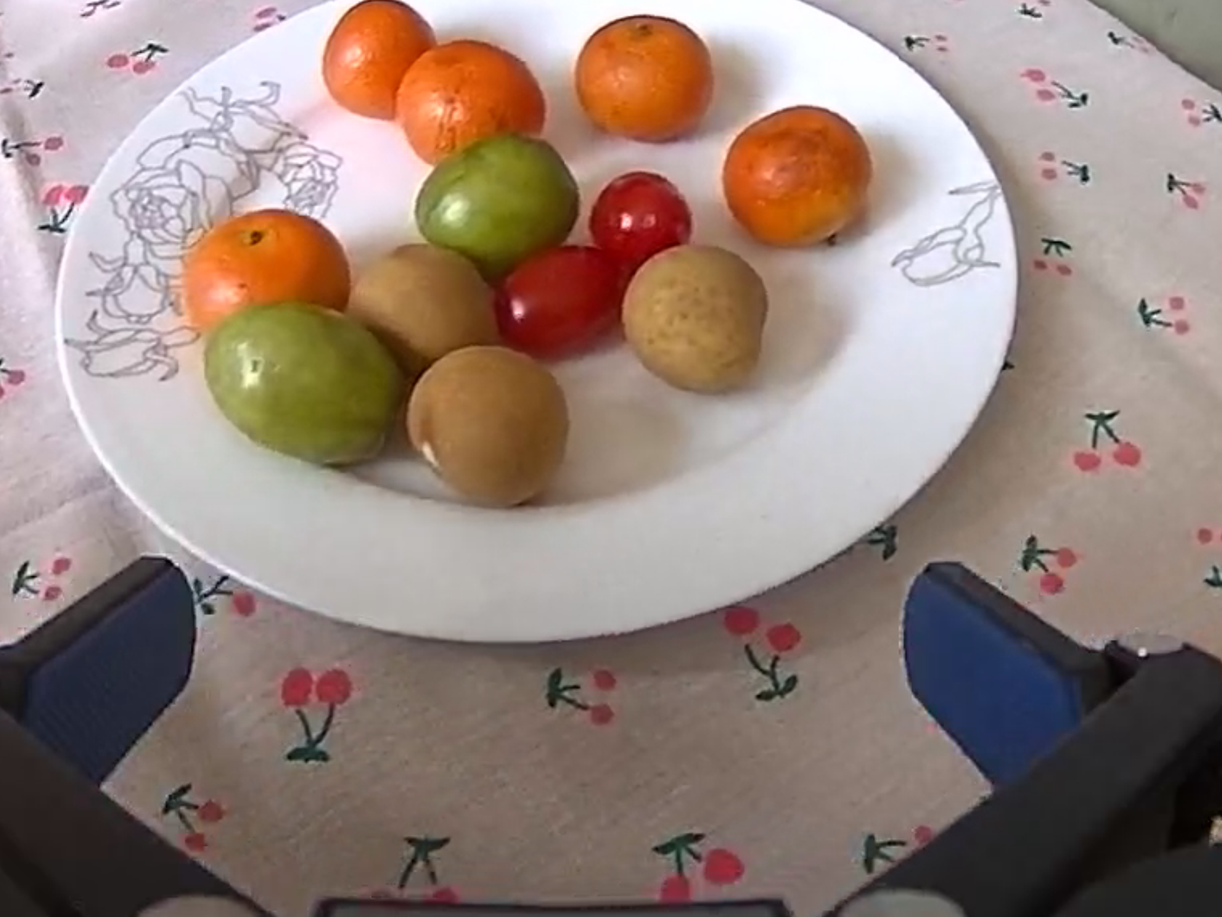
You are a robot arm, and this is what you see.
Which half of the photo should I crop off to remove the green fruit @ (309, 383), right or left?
Left.
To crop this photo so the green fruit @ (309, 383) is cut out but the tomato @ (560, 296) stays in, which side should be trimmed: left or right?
Left.
